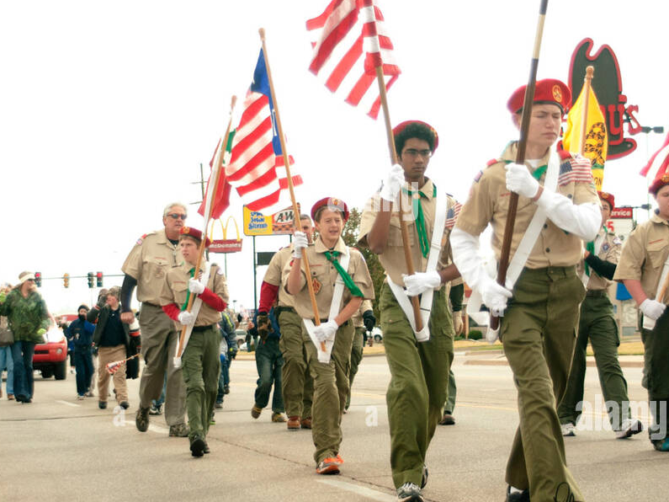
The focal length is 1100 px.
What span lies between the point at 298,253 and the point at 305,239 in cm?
21

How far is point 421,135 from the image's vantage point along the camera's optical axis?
6.52 meters

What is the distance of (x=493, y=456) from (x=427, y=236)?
2.50 m

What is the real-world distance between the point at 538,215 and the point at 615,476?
254 centimetres

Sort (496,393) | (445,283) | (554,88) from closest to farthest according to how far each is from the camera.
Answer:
(554,88), (445,283), (496,393)

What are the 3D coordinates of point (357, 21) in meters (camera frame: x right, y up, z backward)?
(0.15, 1.46, -6.98)

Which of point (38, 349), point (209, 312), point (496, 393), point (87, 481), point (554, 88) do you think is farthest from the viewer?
point (38, 349)

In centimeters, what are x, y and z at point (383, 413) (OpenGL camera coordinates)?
(59, -197, -1335)

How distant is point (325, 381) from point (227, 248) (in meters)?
52.7

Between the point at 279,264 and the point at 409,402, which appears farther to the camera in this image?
the point at 279,264

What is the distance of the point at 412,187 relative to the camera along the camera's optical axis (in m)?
6.59

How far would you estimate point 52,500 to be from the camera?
6.95 m

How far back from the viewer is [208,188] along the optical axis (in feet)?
34.1

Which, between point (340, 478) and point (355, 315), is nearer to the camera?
point (340, 478)

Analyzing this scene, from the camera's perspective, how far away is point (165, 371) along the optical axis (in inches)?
423

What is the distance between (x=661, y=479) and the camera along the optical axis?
6740mm

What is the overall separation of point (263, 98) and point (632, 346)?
997 inches

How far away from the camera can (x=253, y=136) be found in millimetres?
9855

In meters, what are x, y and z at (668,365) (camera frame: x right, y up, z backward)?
(2.55, -0.88, -8.31)

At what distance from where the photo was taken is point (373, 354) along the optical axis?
4590 centimetres

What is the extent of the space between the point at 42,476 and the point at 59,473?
0.50ft

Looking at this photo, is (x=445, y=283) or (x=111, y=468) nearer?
(x=445, y=283)

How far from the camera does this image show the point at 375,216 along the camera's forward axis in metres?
6.28
